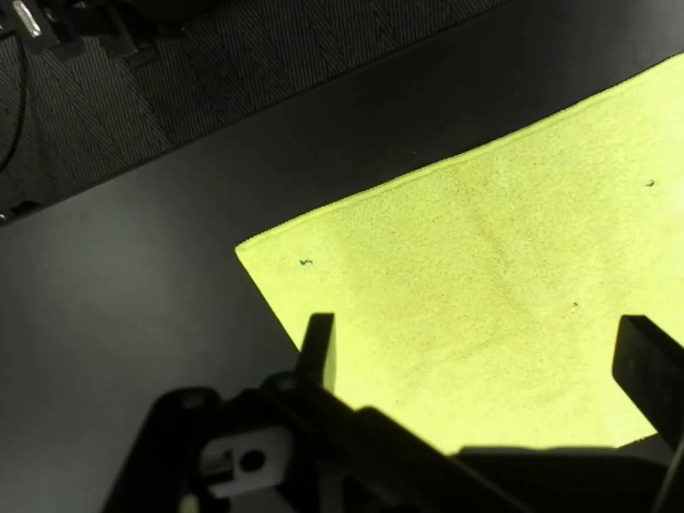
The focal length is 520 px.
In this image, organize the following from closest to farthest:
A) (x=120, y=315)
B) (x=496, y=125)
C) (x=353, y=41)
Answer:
1. (x=496, y=125)
2. (x=120, y=315)
3. (x=353, y=41)

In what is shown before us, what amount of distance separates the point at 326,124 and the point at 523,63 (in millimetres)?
140

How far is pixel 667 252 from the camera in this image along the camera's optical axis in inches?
14.96

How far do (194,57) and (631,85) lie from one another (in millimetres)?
881

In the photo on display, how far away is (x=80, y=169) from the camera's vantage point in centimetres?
116.1

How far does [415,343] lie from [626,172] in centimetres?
20.7

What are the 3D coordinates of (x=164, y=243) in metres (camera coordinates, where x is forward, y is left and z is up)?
(0.412, 0.136, 0.010)

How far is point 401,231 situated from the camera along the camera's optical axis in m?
0.394

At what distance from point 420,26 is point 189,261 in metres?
0.763

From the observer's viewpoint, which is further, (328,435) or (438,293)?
(438,293)

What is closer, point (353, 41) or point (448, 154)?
point (448, 154)

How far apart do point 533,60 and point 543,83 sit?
0.055 feet

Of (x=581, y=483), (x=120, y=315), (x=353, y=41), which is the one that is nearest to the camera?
(x=581, y=483)

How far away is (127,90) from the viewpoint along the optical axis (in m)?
1.074

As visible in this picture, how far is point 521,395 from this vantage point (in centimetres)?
43.8

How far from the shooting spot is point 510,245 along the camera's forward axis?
38.9cm

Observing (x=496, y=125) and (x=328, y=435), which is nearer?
(x=328, y=435)

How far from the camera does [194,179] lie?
390 mm

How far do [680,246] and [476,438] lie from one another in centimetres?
23.1

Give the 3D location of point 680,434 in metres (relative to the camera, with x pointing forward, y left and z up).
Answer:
(0.123, -0.083, -0.044)

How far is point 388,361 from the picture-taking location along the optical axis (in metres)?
0.437

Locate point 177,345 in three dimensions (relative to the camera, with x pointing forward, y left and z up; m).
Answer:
(0.448, 0.137, -0.075)

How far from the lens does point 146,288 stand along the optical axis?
0.429m
